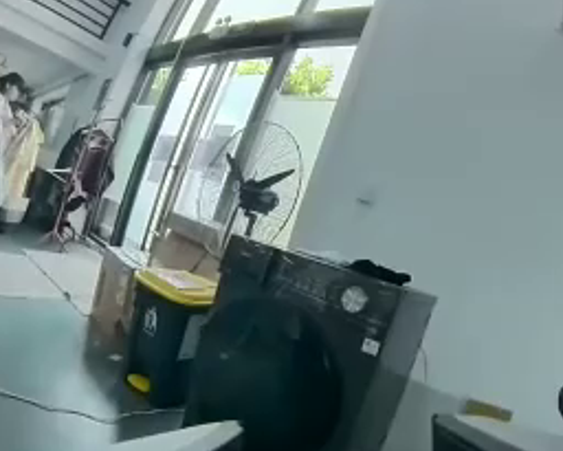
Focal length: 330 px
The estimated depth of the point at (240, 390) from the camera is 0.9 m.
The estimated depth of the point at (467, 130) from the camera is 1.5 m.
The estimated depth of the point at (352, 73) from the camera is 2.0 m.
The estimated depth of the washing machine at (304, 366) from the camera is 0.8 m.
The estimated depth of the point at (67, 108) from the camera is 4.9 m.
